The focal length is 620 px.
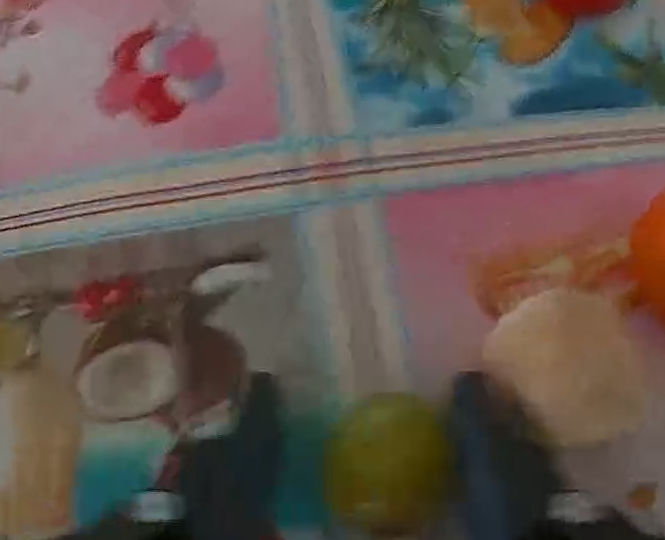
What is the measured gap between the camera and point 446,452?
10.6 centimetres

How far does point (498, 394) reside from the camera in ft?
0.360

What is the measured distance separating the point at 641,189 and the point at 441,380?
82 millimetres

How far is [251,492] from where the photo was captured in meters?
0.093

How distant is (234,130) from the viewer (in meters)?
0.165

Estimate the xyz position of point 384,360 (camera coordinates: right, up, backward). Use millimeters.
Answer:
(11, -20, -133)

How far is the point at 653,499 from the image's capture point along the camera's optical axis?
0.380ft

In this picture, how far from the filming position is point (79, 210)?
0.153 metres

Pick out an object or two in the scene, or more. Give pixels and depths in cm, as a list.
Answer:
- pale chunk (566,369): 10.5 cm
- green fruit (388,459): 10.3 cm
- patterned tablecloth (192,65): 17.8 cm

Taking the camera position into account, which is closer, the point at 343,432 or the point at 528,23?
the point at 343,432

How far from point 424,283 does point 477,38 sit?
0.302ft

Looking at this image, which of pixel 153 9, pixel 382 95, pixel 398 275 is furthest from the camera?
pixel 153 9

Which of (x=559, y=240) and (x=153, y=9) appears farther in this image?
(x=153, y=9)

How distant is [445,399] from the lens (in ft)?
0.421

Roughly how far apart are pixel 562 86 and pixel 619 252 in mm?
60

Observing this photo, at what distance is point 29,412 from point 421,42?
15.4cm

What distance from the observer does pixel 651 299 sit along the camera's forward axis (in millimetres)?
128

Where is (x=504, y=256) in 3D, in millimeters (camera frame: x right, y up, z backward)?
(42, 3, -145)
